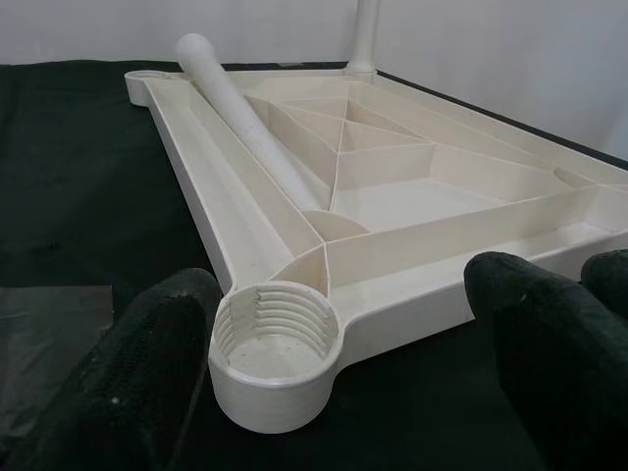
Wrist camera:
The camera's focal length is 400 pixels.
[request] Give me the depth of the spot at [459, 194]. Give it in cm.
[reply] ~33 cm
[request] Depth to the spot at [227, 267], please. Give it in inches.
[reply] ~7 in
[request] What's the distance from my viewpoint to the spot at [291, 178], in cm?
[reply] ~27 cm
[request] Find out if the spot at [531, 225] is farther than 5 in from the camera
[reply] yes
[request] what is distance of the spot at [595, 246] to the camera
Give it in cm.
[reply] ~21 cm
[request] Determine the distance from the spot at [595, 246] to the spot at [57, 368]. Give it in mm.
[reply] ~259 mm
